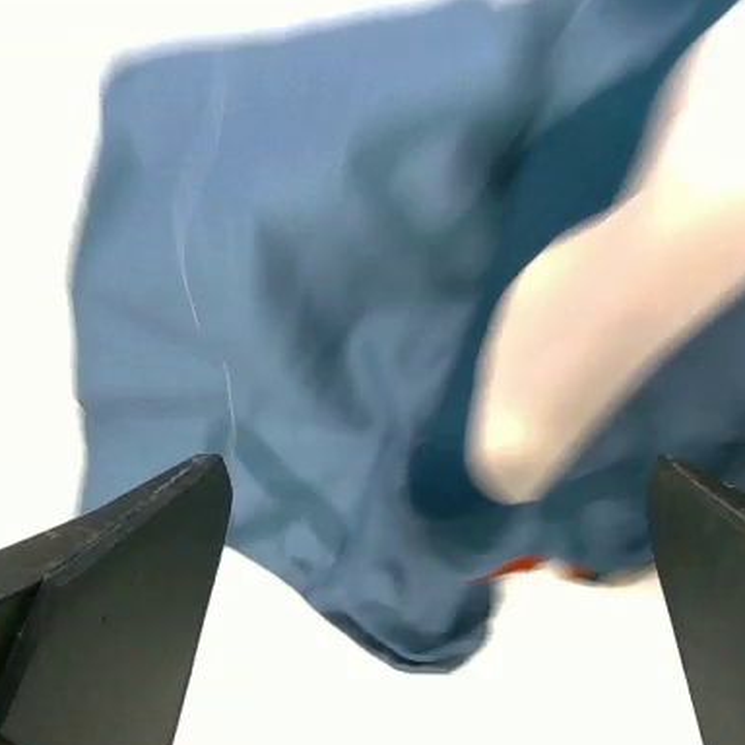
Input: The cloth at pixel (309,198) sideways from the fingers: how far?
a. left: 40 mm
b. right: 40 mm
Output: a
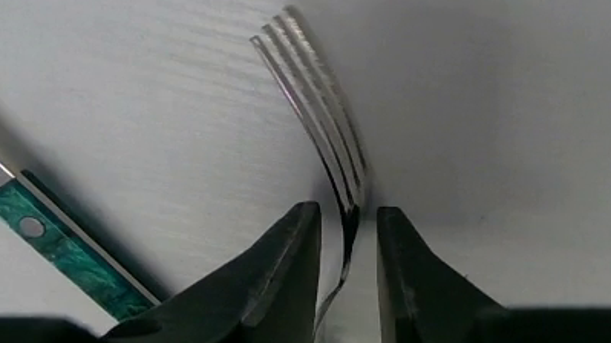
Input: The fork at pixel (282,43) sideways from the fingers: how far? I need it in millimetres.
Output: left: 14 mm
